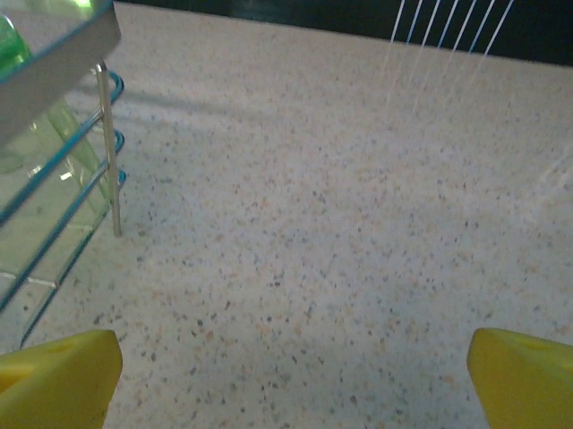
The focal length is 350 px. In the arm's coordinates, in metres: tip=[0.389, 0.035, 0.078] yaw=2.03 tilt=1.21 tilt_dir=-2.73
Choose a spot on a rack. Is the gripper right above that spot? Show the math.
Rack: at (45, 78)
Going straight down, the gripper lands at: (275, 415)
Gap right in the image ≈ -0.077 m
Gap up in the image ≈ 0.064 m
Image right, in the arm's axes = (cos(yaw), sin(yaw)) = (cos(2.03), sin(2.03)) = (-0.443, 0.896)
Image up, in the arm's axes = (-sin(yaw), cos(yaw)) = (-0.896, -0.443)
Move = gap right × image right + gap up × image up = -0.077 × (-0.443, 0.896) + 0.064 × (-0.896, -0.443) = (-0.023, -0.097) m
Target = tip + move = (0.389, 0.035) + (-0.023, -0.097) = (0.366, -0.062) m
Distance to move = √((-0.023)² + (-0.097)²) = 0.100 m
Lined up (within 0.02 m)? 0.100 ≥ 0.02, so no
